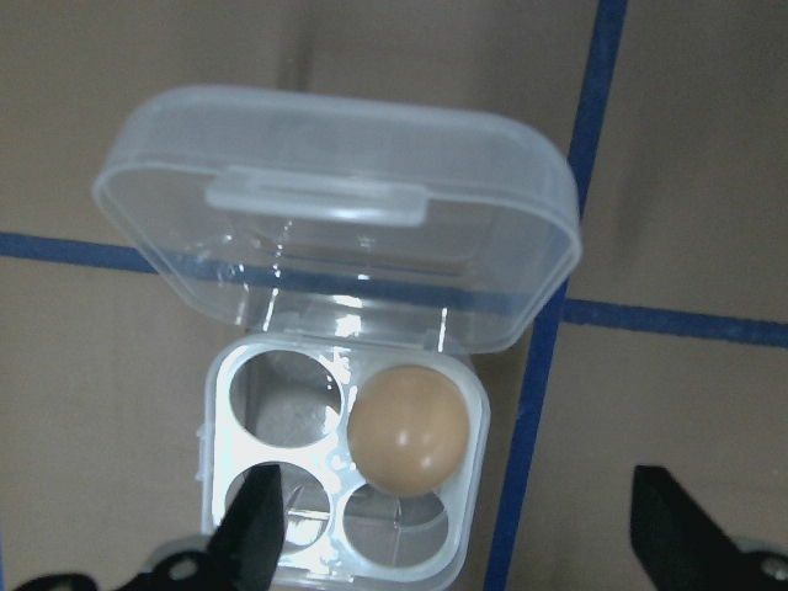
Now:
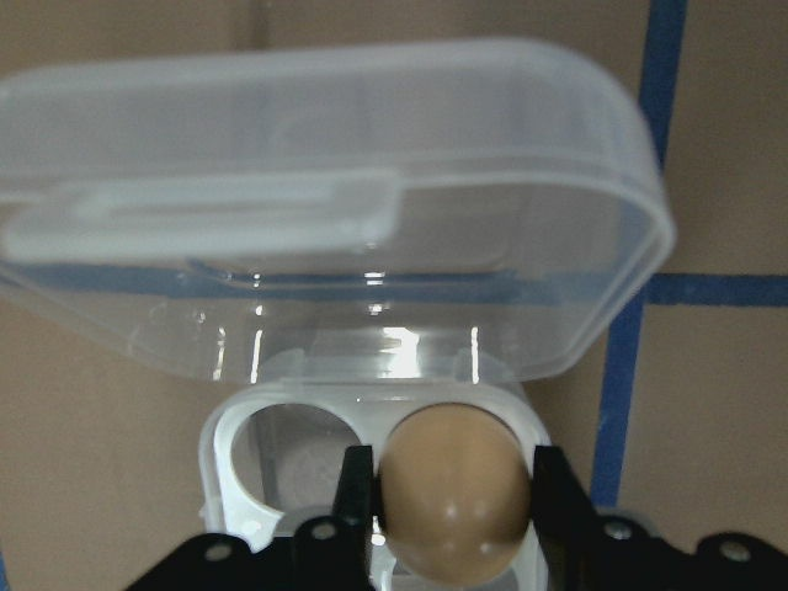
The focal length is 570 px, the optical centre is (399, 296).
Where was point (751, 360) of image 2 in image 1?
[638, 374]
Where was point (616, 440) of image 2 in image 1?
[530, 429]
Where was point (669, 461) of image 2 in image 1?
[570, 449]
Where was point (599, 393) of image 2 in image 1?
[519, 390]
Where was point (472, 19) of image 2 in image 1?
[446, 89]
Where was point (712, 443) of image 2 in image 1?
[604, 438]
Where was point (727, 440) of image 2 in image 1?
[616, 436]
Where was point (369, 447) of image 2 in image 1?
moved
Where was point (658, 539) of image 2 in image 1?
on the gripper
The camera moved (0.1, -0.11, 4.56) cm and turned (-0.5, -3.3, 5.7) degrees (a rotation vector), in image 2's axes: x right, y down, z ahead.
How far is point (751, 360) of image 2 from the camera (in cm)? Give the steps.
Match in image 1: (638, 374)
Lens distortion: small
With the camera's turn undone = (638, 374) rotated by (0.5, 3.3, -5.7) degrees = (684, 345)
Disparity in x = 684 - 751 = -67 px
Pixels from centre = 684 - 399 = 285 px
Depth = (focal length * move right - pixels from centre * move ahead) / disparity = (570 * 0.1 - 285 * 4.56) / (-67) = (57 - 1299.6) / (-67) = -1242.6 / (-67) = 18.5 cm
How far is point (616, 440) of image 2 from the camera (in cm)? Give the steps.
Match in image 1: (530, 429)
Lens distortion: small
With the camera's turn undone = (530, 429) rotated by (0.5, 3.3, -5.7) degrees = (577, 410)
Disparity in x = 577 - 616 = -39 px
Pixels from centre = 577 - 399 = 178 px
Depth = (focal length * move right - pixels from centre * move ahead) / disparity = (570 * 0.1 - 178 * 4.56) / (-39) = (57 - 811.68) / (-39) = -754.68 / (-39) = 19.4 cm
